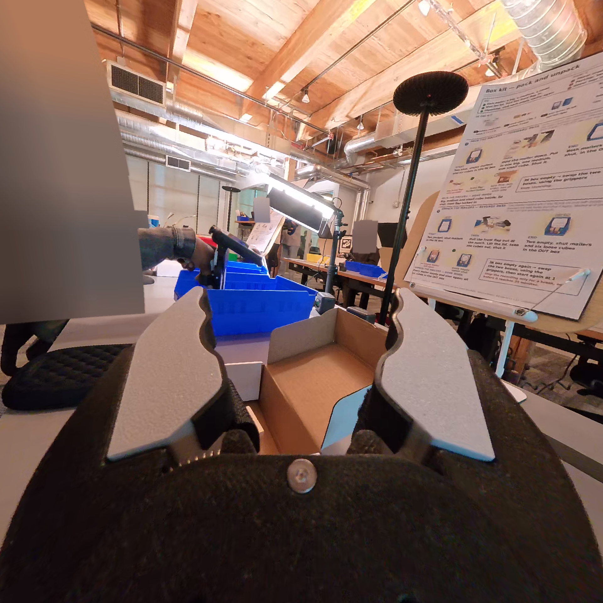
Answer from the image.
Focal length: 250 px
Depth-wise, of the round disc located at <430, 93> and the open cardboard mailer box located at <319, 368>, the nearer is the open cardboard mailer box.
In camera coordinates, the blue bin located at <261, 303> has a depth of 21.5 inches.
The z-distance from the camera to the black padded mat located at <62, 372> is 12.1 inches.
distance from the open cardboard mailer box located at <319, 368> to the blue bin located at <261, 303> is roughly 10.7 inches
